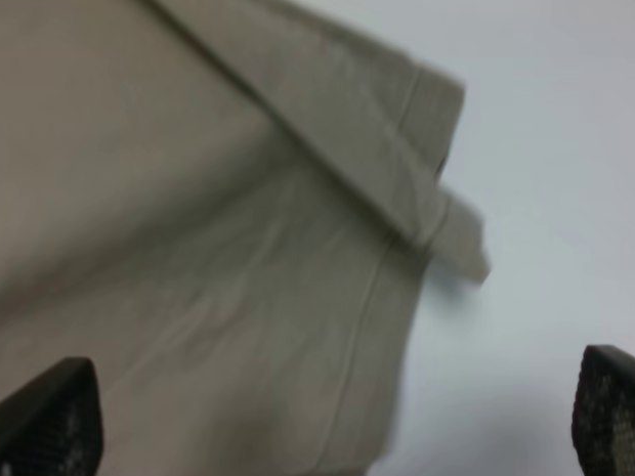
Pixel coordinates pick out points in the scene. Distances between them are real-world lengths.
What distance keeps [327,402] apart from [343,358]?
0.021m

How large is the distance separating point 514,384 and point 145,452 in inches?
6.81

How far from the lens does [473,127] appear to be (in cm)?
28.3

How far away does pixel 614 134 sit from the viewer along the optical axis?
0.302 meters

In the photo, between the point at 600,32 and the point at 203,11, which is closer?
the point at 203,11

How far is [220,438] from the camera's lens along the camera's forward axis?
0.861 ft

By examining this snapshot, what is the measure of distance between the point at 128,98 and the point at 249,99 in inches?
1.89

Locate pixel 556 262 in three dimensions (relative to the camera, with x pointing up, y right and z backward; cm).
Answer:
(-1.2, 11.5, -30.2)

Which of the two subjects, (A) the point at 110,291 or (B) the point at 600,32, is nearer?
(A) the point at 110,291

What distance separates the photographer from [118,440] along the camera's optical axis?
0.243 m

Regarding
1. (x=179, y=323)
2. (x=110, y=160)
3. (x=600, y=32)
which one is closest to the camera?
(x=110, y=160)

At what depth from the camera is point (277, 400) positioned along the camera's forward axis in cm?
27.3

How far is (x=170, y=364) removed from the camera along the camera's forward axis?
0.840 ft

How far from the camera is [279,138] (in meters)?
0.259

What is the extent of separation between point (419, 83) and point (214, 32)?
0.090 meters

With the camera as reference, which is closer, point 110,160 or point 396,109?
point 110,160

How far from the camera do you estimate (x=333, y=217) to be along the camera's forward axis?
27.3 cm

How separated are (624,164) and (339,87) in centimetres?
14.8

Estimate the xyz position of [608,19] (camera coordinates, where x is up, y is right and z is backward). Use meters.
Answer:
(0.102, 0.136, -0.294)

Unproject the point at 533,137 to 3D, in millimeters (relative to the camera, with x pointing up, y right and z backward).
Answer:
(47, 100, -291)

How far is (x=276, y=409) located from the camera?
273mm

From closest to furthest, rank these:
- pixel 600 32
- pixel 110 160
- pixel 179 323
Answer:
pixel 110 160, pixel 179 323, pixel 600 32

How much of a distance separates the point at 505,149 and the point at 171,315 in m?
0.166
